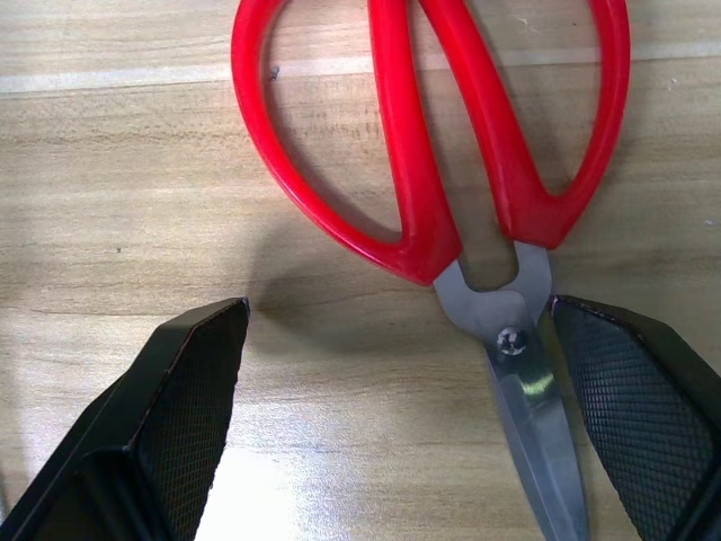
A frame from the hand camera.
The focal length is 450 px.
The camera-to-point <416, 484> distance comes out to 10.5cm.
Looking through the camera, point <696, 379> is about 6.4cm away.
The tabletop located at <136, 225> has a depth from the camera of 11.1cm.
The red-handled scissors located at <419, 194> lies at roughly 9.9cm from the camera.
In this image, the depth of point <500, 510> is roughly 10.4cm.
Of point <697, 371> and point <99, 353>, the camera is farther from point <99, 353>.
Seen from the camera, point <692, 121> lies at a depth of 10.6cm.
